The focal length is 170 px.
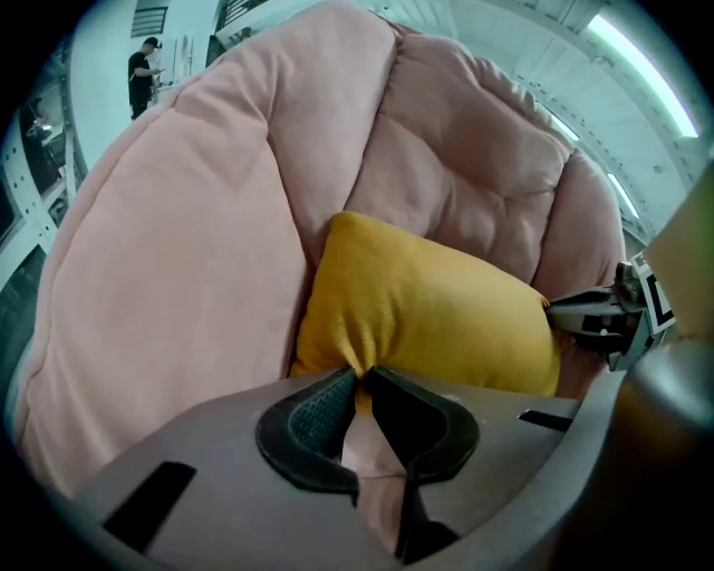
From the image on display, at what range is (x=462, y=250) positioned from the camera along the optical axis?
0.225m

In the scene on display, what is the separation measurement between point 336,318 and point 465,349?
94 millimetres

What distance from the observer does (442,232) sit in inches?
8.51

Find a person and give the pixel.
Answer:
[142,73]

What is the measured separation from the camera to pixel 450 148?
0.568 feet

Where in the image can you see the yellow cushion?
(434, 312)

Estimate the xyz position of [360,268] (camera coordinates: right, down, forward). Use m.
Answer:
(0.000, -0.011, 0.116)

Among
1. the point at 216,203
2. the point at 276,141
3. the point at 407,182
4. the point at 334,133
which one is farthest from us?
the point at 407,182

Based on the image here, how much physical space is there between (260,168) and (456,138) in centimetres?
23.4

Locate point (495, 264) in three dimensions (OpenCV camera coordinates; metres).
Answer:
(0.211, -0.031, 0.224)

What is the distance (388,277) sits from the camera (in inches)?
4.44

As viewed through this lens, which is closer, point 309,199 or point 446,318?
point 446,318

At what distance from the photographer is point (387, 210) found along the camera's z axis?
194mm

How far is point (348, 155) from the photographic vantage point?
0.150m

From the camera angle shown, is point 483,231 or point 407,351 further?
point 483,231

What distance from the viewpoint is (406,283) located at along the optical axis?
0.365 ft

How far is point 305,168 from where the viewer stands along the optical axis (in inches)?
5.01

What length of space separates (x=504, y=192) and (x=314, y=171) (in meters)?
0.270

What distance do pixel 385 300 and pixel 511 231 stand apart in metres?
0.260
